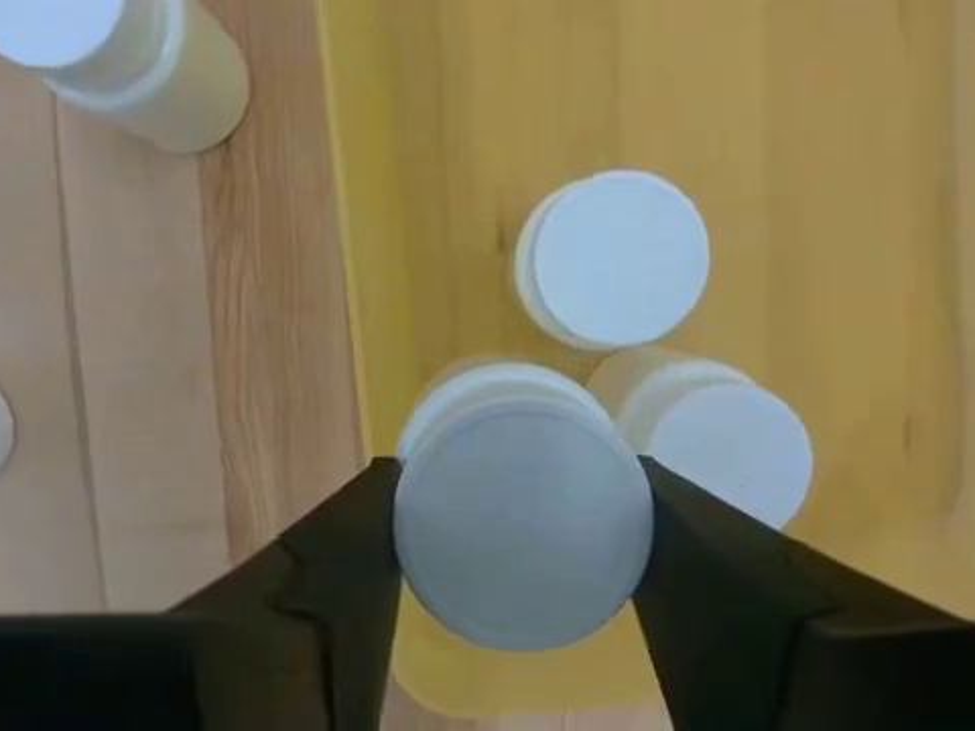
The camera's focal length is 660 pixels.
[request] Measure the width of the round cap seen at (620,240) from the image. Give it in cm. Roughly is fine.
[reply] about 4 centimetres
